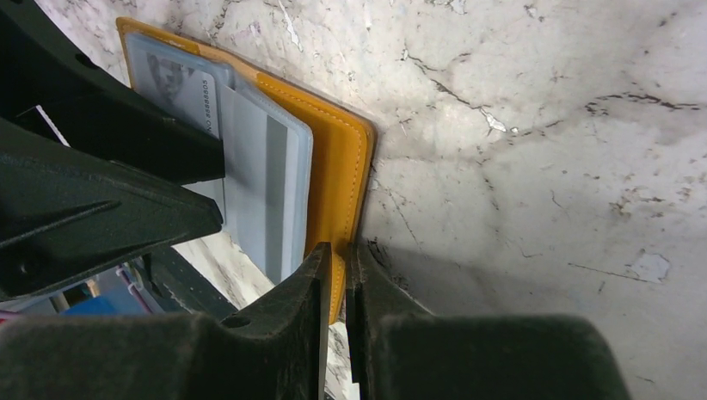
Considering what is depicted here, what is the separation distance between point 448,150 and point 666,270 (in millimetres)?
59

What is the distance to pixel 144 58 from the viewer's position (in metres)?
0.19

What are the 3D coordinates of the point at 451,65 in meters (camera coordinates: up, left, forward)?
(0.036, -0.026, 0.099)

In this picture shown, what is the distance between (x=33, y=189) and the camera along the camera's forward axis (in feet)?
0.41

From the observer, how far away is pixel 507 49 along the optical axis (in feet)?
0.29

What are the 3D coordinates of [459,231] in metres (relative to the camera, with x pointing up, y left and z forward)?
(-0.010, -0.033, 0.116)

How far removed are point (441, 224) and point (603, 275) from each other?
1.80 inches

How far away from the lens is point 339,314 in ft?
0.58

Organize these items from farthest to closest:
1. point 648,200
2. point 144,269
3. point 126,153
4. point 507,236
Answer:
point 144,269 > point 126,153 > point 507,236 > point 648,200

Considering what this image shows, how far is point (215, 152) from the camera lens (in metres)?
0.18

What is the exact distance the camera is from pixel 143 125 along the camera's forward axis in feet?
0.55

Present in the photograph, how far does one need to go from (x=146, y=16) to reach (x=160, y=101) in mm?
52

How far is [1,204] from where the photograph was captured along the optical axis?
12.5cm

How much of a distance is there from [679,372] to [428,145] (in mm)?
84

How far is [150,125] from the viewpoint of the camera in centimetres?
16.8

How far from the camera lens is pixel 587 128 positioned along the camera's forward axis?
3.26 inches

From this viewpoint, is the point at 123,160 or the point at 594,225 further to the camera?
the point at 123,160

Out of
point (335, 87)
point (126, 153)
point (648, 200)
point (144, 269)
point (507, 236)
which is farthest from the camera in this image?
point (144, 269)

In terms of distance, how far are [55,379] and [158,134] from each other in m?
0.16

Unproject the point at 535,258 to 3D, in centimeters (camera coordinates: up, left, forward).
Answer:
(-1.6, -5.0, 10.2)

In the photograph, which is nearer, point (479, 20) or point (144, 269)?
point (479, 20)

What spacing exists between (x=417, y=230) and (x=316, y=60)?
69mm
